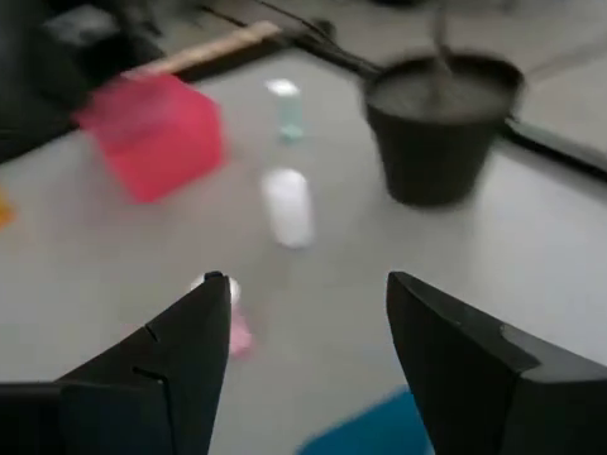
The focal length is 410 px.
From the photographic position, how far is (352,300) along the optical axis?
0.306 m

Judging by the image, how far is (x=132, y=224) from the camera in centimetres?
40.6

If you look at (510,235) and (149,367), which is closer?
(149,367)

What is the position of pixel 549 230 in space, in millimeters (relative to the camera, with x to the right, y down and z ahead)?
(192, 2, 333)

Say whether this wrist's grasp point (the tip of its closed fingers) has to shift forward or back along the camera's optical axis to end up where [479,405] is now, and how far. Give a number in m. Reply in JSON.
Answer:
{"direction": "back", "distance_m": 0.041}

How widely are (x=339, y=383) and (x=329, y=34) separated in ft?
1.934

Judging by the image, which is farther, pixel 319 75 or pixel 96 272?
pixel 319 75

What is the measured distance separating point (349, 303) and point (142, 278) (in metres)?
0.179

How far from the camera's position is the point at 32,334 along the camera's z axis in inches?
12.57

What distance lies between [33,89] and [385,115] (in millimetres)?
222

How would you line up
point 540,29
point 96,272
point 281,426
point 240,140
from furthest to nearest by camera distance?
point 540,29 > point 240,140 > point 96,272 > point 281,426

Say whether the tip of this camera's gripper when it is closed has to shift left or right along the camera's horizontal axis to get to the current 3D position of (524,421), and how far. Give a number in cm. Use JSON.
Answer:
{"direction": "right", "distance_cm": 2.7}

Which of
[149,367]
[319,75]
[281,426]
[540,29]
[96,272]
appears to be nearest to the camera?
[149,367]

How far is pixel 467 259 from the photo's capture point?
323 millimetres

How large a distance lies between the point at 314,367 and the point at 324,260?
93 mm

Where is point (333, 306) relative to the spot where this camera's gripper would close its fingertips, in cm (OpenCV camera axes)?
(1.7, 4.0, 19.4)

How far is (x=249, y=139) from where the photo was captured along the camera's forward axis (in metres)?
0.491

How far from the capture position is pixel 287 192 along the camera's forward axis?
31.3 centimetres

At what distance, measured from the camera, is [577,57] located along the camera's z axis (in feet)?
7.279

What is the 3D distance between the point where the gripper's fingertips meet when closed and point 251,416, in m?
0.176

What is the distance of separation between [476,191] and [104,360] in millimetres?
363

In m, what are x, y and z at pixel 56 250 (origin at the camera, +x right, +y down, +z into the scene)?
(-0.245, 0.023, 0.393)

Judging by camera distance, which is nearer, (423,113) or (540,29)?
(423,113)

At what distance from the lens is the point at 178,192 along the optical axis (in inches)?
17.05

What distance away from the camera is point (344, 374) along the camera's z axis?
0.263 m

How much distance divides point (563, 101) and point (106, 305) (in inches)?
85.64

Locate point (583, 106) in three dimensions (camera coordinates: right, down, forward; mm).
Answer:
(1230, -532, 1871)
